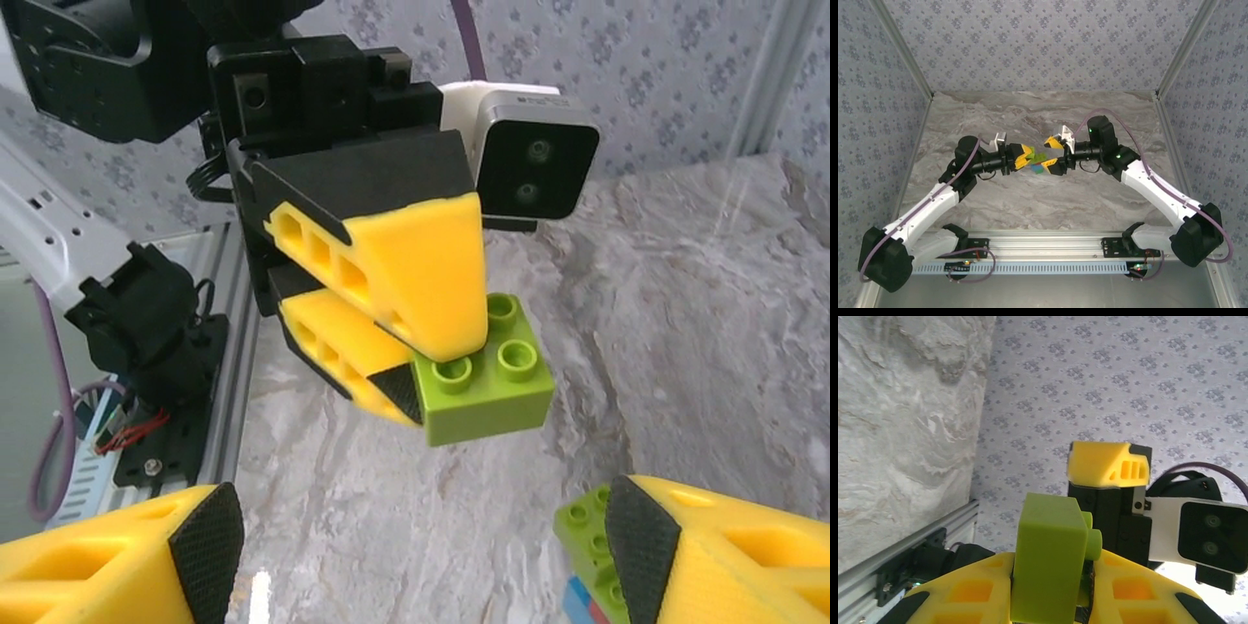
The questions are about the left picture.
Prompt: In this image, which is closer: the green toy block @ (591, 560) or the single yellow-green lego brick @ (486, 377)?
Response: single yellow-green lego brick

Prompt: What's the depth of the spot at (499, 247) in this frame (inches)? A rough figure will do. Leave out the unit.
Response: 24

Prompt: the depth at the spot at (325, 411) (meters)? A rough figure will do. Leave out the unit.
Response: 0.46

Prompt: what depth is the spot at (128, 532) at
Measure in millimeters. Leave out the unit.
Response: 72

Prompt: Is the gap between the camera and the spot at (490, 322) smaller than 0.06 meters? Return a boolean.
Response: false

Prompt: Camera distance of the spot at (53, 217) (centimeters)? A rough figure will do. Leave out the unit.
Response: 35

